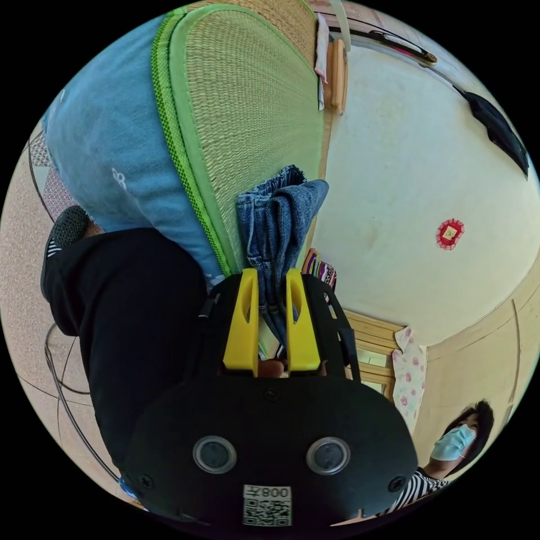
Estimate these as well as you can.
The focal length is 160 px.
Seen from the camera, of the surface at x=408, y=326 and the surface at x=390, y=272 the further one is the surface at x=408, y=326.
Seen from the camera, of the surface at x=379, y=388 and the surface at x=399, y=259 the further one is the surface at x=379, y=388.
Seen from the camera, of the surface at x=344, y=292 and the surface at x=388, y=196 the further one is the surface at x=344, y=292.
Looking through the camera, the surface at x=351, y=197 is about 1.25 m away.
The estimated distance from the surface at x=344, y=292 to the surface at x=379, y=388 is 1.93 m.
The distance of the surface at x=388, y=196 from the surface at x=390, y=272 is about 1.05 m.
